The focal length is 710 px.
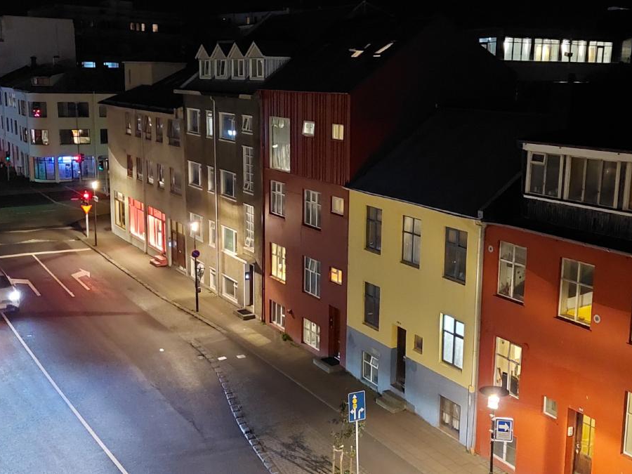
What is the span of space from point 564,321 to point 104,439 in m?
14.8

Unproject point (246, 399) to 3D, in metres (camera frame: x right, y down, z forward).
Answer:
(-2.51, 5.95, 25.95)

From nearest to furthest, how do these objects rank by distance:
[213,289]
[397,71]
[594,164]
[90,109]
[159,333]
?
1. [594,164]
2. [397,71]
3. [159,333]
4. [213,289]
5. [90,109]

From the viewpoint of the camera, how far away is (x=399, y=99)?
2747 cm

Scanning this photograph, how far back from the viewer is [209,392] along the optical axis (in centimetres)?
2666

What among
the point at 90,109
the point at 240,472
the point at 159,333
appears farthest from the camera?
the point at 90,109

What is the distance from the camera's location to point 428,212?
74.9 ft

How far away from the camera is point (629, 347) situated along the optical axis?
54.1ft

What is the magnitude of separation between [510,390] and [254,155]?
1729 cm

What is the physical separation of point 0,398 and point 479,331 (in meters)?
17.2

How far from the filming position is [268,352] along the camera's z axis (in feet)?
99.3

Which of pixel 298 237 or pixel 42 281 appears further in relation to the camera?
pixel 42 281

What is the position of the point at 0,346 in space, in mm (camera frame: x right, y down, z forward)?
(-13417, 4667, 30876)

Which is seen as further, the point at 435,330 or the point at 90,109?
the point at 90,109

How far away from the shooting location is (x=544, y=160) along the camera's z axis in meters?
18.5

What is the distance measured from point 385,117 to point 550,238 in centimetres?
1058

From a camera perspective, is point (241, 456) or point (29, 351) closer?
point (241, 456)

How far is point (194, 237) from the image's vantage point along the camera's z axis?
3992cm

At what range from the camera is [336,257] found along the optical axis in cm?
2794

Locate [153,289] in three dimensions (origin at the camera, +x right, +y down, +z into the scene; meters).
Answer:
(-8.86, 2.88, 39.13)

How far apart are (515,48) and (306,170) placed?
4040cm

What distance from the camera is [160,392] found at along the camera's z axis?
87.0 feet

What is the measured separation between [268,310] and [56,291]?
12923 millimetres
